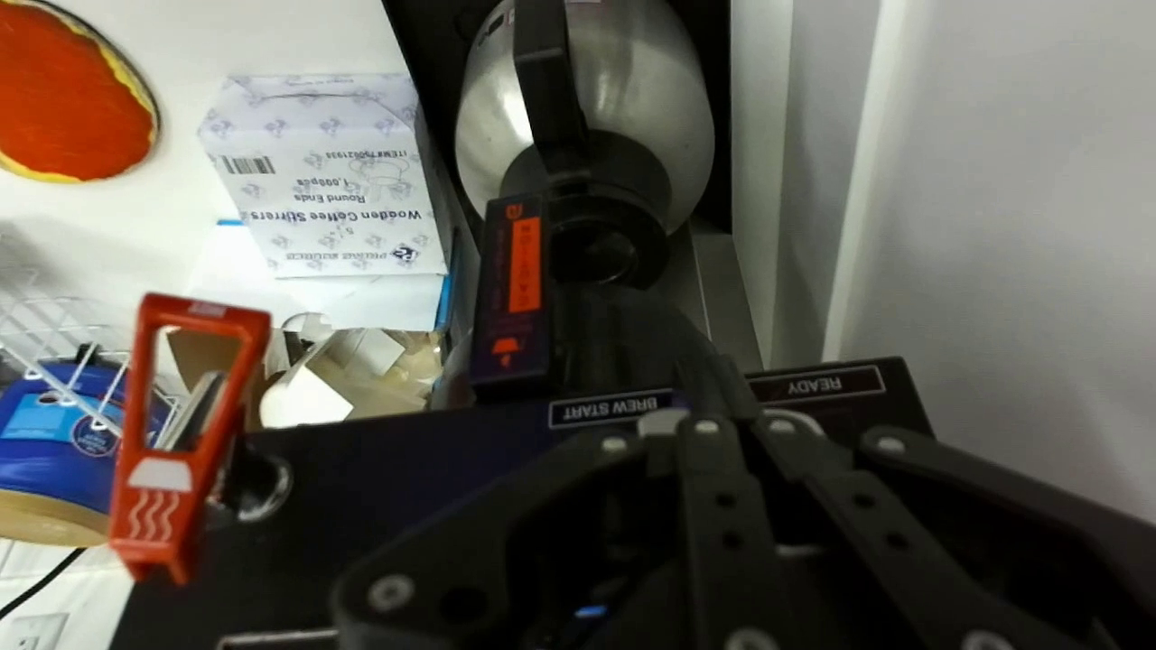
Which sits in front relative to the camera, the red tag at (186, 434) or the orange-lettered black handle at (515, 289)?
the red tag

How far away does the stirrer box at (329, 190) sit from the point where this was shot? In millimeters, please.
483 millimeters

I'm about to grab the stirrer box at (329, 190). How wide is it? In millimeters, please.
146 millimeters

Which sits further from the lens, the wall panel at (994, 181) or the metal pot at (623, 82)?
the metal pot

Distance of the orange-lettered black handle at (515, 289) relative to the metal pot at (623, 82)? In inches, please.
8.5 inches

